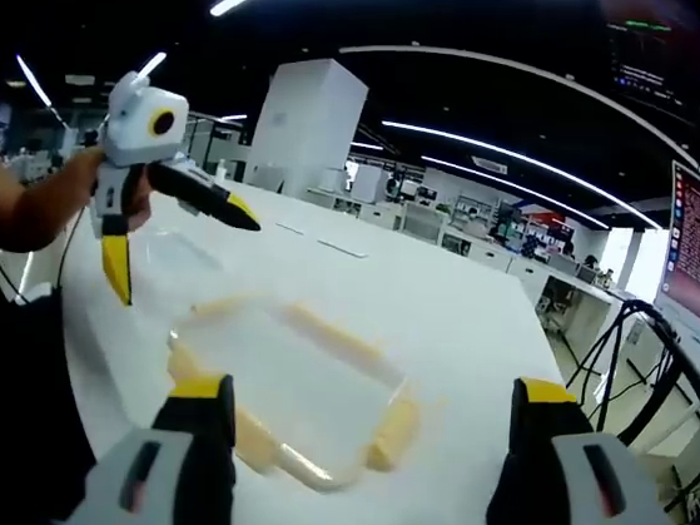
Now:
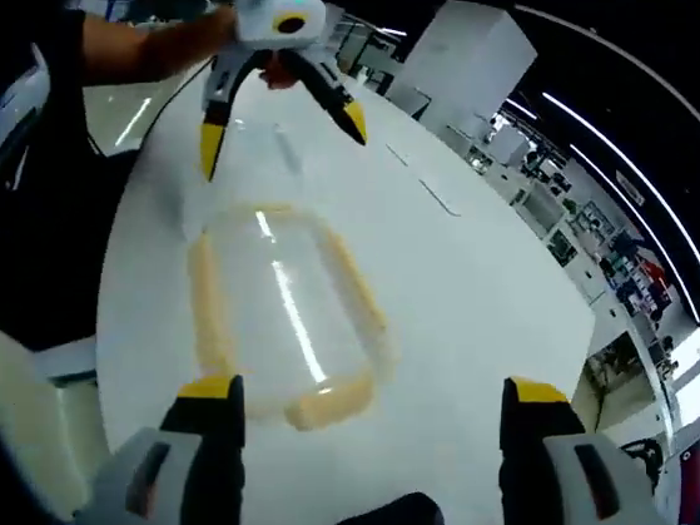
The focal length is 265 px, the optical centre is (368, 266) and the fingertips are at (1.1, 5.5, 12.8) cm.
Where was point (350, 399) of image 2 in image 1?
[407, 424]
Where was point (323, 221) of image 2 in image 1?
[271, 298]
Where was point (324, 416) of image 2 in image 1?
[399, 449]
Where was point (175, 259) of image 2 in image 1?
[156, 382]
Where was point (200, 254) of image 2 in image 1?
[185, 358]
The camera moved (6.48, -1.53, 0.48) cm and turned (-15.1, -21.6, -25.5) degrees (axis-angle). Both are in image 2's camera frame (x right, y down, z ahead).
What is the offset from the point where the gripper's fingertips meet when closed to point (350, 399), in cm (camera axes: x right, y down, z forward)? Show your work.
Same point in image 1: (407, 424)
Lens distortion: large, but it has little effect on this depth
Without the rotation = (407, 424) rotated by (15.1, 21.6, 25.5) degrees = (447, 373)
Disparity in x = 447 − 350 = 97 px
Pixels from centre = 447 − 368 = 79 px
Depth = (focal length × move right − pixels from centre × move ahead) / disparity = (265 × 6.48 − 79 × 0.48) / 97 = (1717.2 − 37.92) / 97 = 1679.28 / 97 = 17.3 cm
Right of the camera ≈ -1.3 cm
Down from the camera ≈ 9.5 cm
Offset = (right, down, depth) − fingertips = (-1.3, 9.5, 17.3) − (1.1, 5.5, 12.8) = (-2.4, 4.0, 4.5) cm
Between the fingers? no
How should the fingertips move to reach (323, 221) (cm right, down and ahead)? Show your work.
Same point in image 1: (271, 298)
Lens distortion: too large to triangulate
Estimated depth ≈ 32.0 cm
Right of the camera ≈ -5.5 cm
Down from the camera ≈ -5.6 cm
Offset = (right, down, depth) − fingertips = (-5.5, -5.6, 32.0) − (1.1, 5.5, 12.8) = (-6.6, -11.1, 19.2) cm
Between the fingers? no
